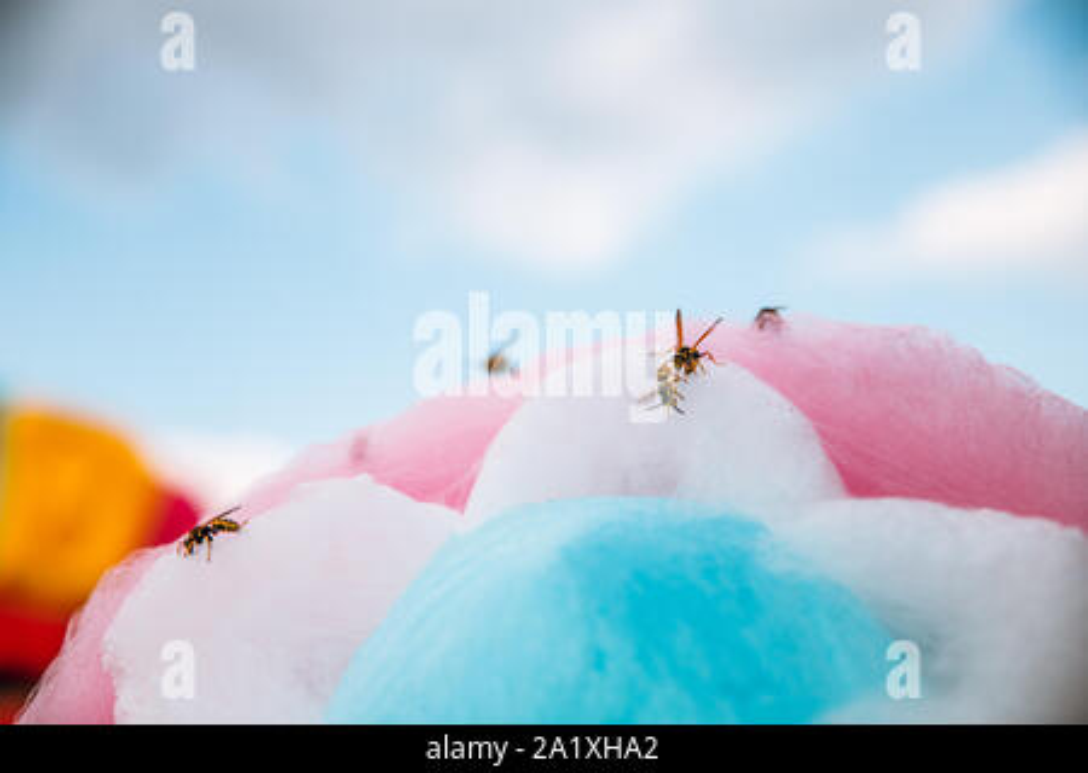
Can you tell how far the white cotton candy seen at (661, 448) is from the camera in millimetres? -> approximately 208 mm
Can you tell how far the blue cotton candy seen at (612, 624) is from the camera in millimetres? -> approximately 176 mm
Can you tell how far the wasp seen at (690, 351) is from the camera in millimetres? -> approximately 212 mm
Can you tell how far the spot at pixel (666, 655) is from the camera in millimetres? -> approximately 175 mm
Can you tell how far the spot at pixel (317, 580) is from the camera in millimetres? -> approximately 208 mm
